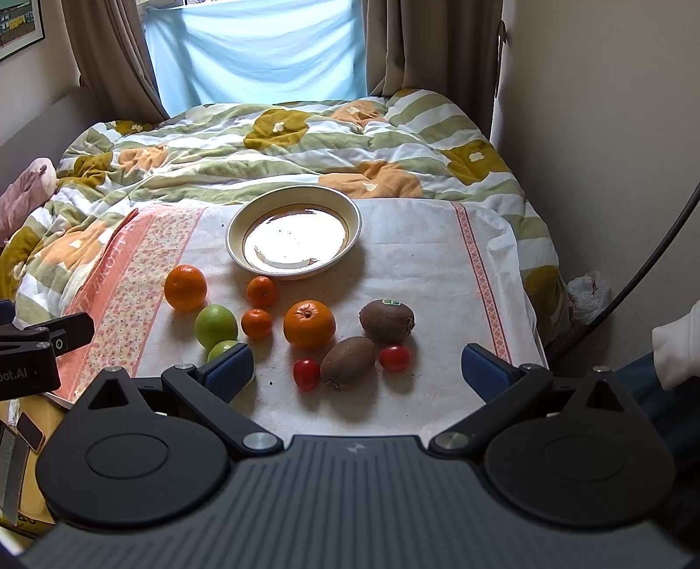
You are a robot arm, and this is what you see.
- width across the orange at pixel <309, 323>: 5.8 cm
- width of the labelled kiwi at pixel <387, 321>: 5.9 cm
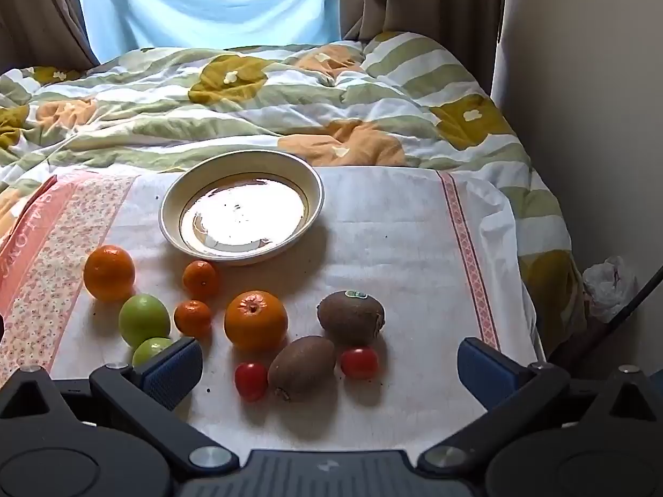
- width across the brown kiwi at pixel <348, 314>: 6.1 cm
